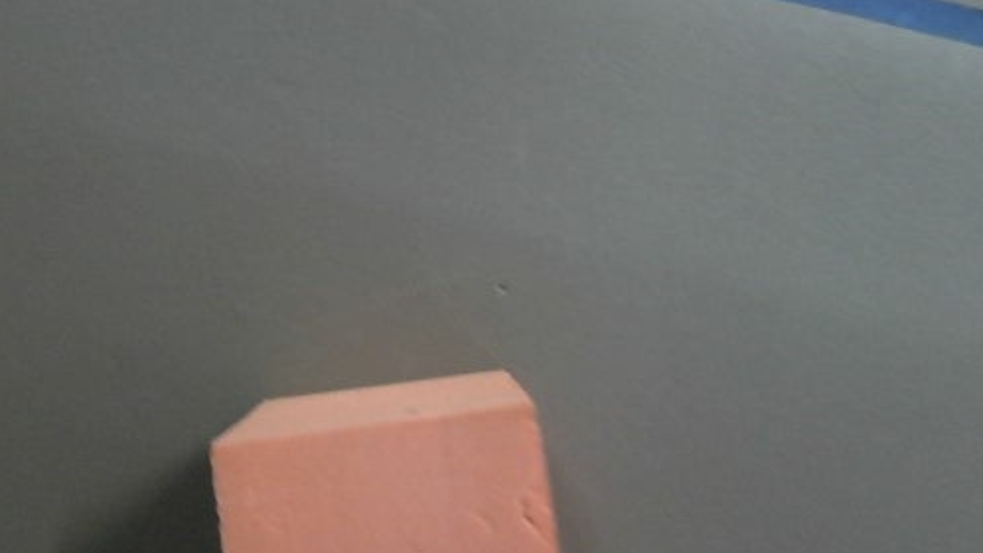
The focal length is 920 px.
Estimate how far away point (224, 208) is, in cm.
23.9
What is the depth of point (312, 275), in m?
0.236
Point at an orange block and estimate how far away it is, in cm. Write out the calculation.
Pixel: (387, 530)
Opposite edges: (223, 552), (550, 512)
Size in pixels = sqrt((550 - 223)^2 + (552 - 512)^2) = 329 px
True size ≈ 6.1 cm
Distance from the camera = focal length * true size / size in pixels = 920 * 6.1 / 329 = 17.1 cm
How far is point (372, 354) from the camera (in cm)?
23.3
